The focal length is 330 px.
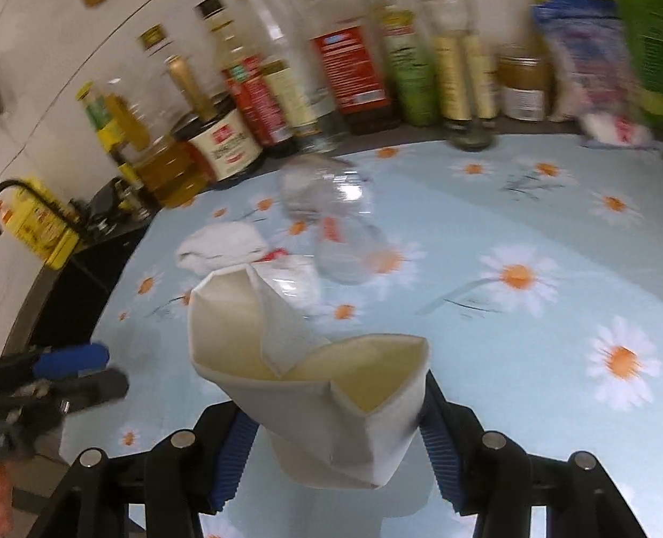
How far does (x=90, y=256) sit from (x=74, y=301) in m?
0.12

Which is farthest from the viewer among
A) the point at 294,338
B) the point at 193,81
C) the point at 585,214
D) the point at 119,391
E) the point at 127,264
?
the point at 127,264

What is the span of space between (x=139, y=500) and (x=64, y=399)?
0.09 m

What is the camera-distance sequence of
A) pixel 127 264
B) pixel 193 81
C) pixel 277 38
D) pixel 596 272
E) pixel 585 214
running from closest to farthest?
pixel 596 272 → pixel 585 214 → pixel 277 38 → pixel 193 81 → pixel 127 264

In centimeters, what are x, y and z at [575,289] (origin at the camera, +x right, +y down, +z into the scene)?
(16.6, 1.0, 17.8)

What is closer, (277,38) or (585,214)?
(585,214)

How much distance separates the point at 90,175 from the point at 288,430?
811 mm

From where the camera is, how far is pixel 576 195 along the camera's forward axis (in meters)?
0.22

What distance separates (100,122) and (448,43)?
0.52m

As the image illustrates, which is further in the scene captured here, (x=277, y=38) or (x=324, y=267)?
(x=277, y=38)

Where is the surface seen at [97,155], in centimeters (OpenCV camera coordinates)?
(-50.4, -25.9, 54.7)

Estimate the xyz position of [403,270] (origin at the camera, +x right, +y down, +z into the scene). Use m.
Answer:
(0.054, 0.001, 0.242)

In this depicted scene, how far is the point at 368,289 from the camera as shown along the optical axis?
24.4 cm

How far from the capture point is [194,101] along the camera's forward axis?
0.34 meters

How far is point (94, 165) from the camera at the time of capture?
0.57 m

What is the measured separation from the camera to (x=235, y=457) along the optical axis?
78mm

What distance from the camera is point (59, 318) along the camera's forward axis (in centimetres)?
58.9

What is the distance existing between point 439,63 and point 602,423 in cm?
30.7

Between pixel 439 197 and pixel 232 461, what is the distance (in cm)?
26.2

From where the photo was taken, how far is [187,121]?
372mm

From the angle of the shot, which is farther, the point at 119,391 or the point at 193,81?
the point at 193,81

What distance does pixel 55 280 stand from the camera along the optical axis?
1.956 feet

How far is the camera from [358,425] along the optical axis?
69 mm
